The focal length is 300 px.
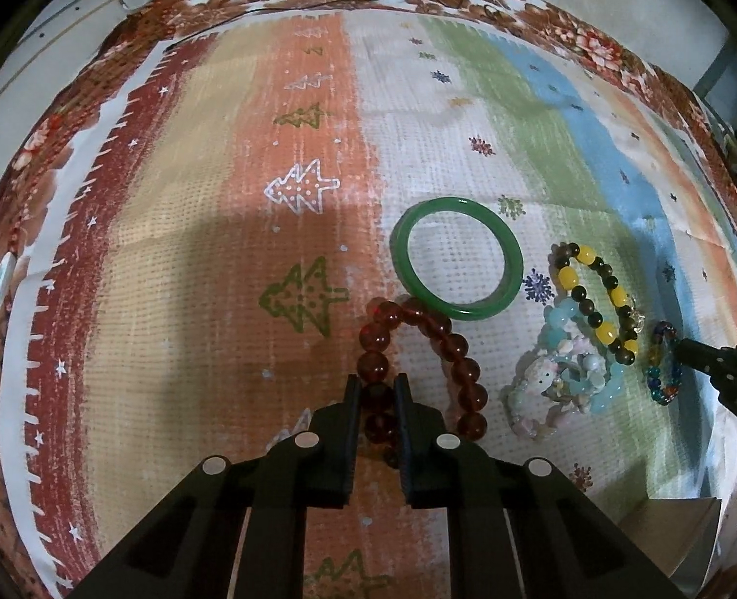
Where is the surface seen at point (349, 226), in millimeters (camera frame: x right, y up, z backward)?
(-10, 39, -156)

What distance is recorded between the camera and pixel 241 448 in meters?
0.110

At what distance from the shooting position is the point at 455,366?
131 mm

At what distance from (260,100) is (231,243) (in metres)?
0.144

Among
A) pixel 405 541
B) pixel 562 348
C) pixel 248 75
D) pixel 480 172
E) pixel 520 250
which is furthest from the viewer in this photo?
pixel 248 75

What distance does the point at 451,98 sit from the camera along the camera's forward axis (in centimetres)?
21.7

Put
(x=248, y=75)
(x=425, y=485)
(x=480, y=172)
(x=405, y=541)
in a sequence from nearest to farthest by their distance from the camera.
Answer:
(x=425, y=485)
(x=405, y=541)
(x=480, y=172)
(x=248, y=75)

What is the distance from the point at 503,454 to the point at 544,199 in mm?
173

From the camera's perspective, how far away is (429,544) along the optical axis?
0.318 feet

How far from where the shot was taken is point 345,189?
0.164 metres

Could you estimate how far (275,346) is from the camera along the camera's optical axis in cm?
13.0

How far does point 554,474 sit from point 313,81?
0.972 ft

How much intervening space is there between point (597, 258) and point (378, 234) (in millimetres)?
152

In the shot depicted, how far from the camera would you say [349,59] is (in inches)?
9.06

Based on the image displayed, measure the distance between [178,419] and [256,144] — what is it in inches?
6.81

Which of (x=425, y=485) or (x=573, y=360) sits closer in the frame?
(x=425, y=485)

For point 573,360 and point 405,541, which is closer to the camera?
point 405,541

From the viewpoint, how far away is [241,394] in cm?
12.0

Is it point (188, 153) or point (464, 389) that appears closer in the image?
point (464, 389)

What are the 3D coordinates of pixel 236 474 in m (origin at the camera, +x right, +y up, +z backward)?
(-0.036, -0.047, -0.065)

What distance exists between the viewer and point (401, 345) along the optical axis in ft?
0.444

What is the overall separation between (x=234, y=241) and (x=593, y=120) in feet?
1.421

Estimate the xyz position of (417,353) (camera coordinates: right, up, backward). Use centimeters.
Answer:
(2.2, -2.5, -13.5)
